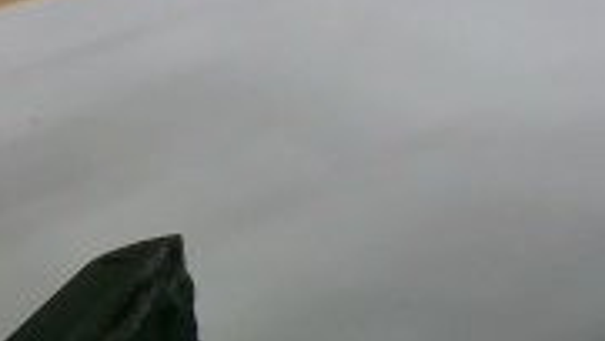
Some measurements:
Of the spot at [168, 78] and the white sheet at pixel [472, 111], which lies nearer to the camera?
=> The white sheet at pixel [472, 111]
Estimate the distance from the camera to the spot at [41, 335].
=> About 7.6 centimeters
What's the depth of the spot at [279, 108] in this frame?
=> About 36.0 centimeters
